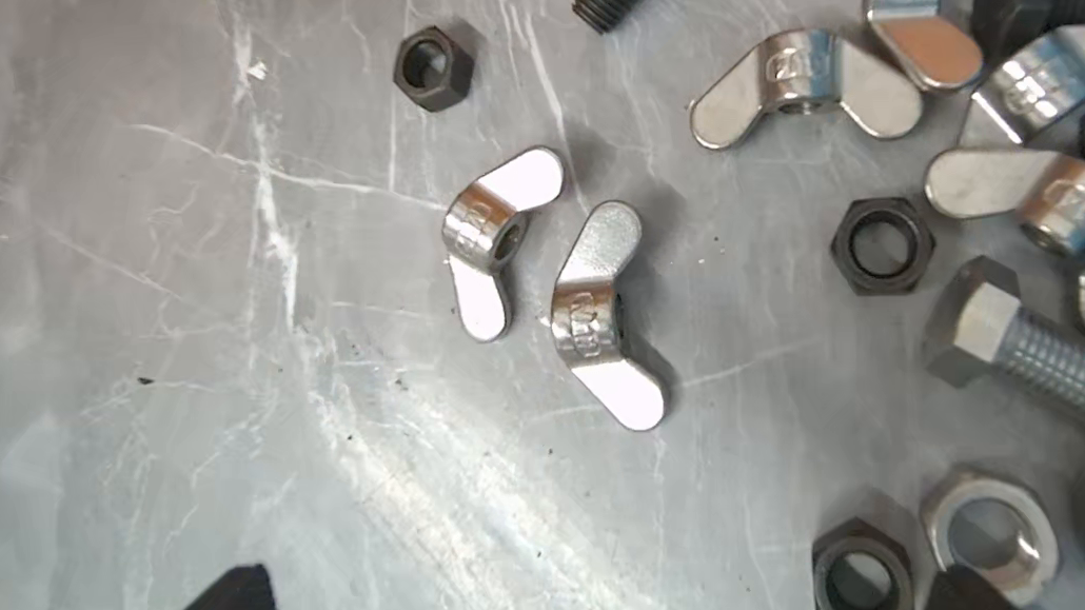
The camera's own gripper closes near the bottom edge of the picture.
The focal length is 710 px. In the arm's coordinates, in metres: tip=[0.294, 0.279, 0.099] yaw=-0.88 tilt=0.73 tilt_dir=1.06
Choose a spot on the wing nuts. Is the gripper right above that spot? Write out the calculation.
Wing nuts: at (485, 233)
Spot straight below the gripper: (703, 486)
Error right in the picture ≈ -0.054 m
Error up in the picture ≈ 0.062 m
Picture right, in the arm's axes = (cos(yaw), sin(yaw)) = (cos(-0.88), sin(-0.88)) = (0.637, -0.771)
Picture up, in the arm's axes = (-sin(yaw), cos(yaw)) = (0.771, 0.637)
Move = error right · picture right + error up · picture up = -0.054 · (0.637, -0.771) + 0.062 · (0.771, 0.637) = (0.013, 0.081) m
Target = tip + move = (0.294, 0.279) + (0.013, 0.081) = (0.307, 0.360) m
Length of the move = √(0.013² + 0.081²) = 0.082 m
Lined up (within 0.02 m)? 0.082 ≥ 0.02, so no
